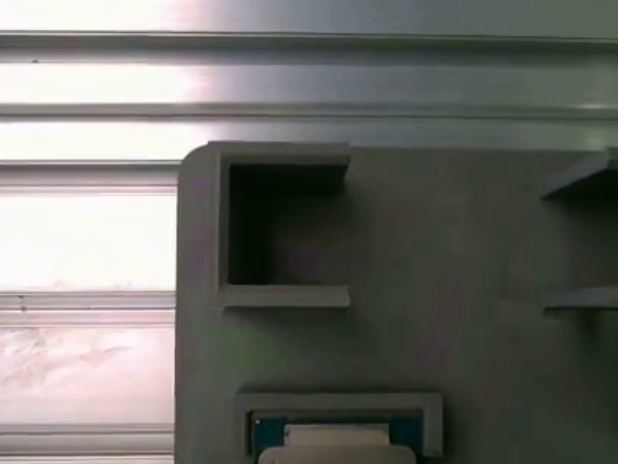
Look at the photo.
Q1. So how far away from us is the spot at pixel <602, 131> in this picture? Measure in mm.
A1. That's 191 millimetres.

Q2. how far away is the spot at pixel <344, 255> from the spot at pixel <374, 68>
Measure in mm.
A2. Roughly 61 millimetres in a straight line.

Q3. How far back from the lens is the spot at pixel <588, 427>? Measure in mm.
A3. The depth is 173 millimetres.

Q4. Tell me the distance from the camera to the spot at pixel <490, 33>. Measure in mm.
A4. About 193 millimetres from the camera.

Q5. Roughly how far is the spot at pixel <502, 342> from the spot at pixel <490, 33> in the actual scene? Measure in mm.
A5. Somewhere around 97 millimetres.

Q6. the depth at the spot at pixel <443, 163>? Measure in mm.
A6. Somewhere near 181 millimetres.

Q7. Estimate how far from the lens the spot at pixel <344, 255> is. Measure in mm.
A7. About 176 millimetres from the camera.

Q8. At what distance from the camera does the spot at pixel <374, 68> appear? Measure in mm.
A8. About 191 millimetres.

